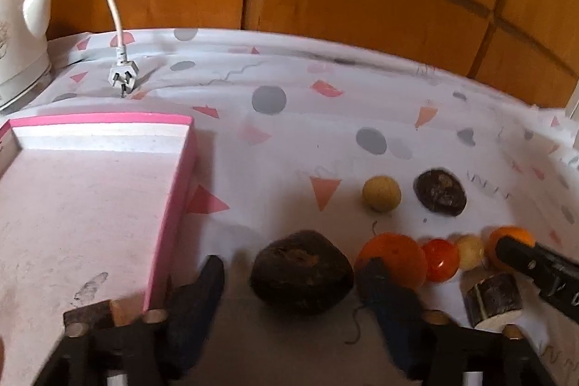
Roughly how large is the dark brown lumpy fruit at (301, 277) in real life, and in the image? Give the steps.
True span: about 4.0 cm
Endpoints: (275, 241), (326, 310)
Span in pixels = sqrt((326 - 275)^2 + (310 - 241)^2) = 86 px
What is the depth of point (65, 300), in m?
0.098
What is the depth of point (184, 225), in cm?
14.9
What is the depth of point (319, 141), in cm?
23.2
